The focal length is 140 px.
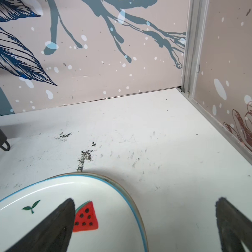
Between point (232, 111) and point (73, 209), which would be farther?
point (232, 111)

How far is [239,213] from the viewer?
0.07 meters

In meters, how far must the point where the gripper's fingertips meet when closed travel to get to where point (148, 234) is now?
0.11

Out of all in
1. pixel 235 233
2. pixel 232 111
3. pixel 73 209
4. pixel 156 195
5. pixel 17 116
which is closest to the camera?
pixel 235 233

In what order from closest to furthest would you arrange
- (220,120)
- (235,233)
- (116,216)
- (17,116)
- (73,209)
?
(235,233)
(73,209)
(116,216)
(220,120)
(17,116)

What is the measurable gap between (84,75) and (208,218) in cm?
45.0

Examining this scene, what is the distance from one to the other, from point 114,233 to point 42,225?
4.20 inches

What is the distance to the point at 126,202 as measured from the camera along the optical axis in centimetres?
16.8

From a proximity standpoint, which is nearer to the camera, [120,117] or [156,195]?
[156,195]

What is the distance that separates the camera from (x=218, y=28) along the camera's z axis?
1.028ft

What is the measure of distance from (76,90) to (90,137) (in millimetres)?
213

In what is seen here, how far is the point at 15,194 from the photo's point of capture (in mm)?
202

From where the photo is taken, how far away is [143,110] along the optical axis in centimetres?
38.6

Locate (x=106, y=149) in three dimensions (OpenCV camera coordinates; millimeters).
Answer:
(-36, 44, 293)

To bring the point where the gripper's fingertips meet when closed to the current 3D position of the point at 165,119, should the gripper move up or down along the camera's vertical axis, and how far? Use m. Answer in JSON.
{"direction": "up", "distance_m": 0.064}

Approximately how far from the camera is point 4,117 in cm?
43.9

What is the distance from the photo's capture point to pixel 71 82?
466 millimetres

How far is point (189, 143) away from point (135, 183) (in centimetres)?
13.3

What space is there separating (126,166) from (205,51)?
375 millimetres

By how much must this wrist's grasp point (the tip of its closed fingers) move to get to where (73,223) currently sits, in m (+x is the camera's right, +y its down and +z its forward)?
(-0.046, 0.011, 0.006)

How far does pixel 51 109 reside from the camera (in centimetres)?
44.5

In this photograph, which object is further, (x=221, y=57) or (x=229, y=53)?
(x=221, y=57)

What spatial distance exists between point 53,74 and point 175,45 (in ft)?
1.24

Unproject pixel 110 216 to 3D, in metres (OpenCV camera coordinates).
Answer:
(-0.017, 0.099, 0.172)

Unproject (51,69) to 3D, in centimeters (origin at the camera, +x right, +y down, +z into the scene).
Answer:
(-21.0, -15.3, 44.3)

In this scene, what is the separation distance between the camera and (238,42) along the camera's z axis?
0.866 ft

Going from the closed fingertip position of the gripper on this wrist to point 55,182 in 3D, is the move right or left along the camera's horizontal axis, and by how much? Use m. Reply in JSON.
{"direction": "left", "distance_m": 0.108}
